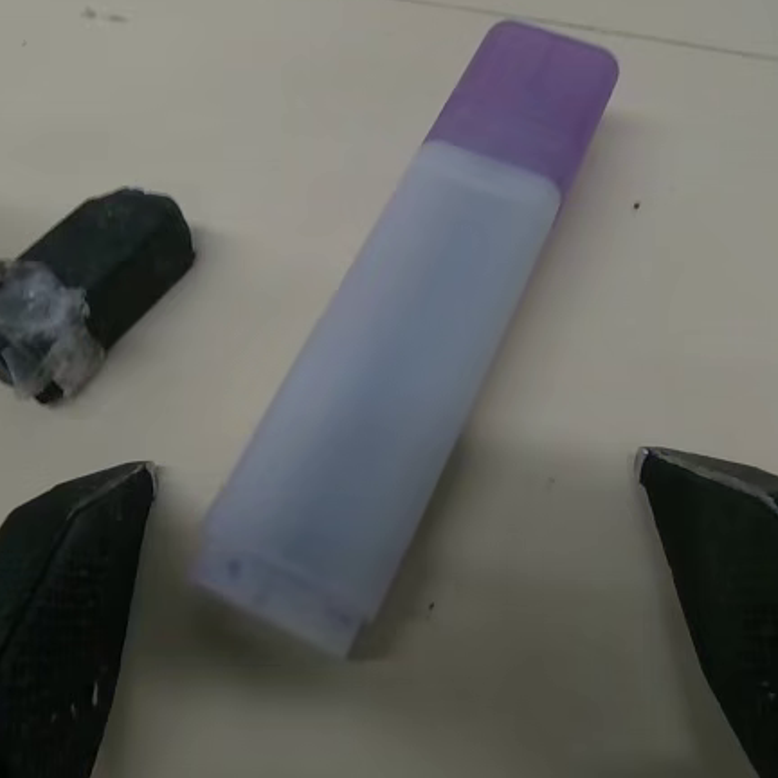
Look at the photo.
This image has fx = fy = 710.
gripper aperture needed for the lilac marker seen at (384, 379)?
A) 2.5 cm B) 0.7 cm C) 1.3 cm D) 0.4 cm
A
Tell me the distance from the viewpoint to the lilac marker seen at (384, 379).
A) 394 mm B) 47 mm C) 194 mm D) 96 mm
D
